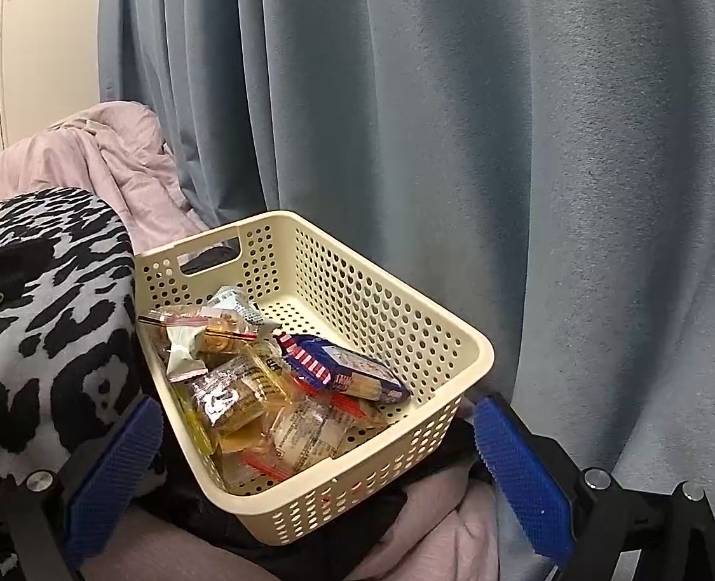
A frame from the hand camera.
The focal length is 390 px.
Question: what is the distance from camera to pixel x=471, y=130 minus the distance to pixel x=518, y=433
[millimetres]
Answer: 166 millimetres

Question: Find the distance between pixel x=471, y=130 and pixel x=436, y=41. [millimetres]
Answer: 68 millimetres

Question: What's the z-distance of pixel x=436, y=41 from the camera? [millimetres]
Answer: 228 millimetres

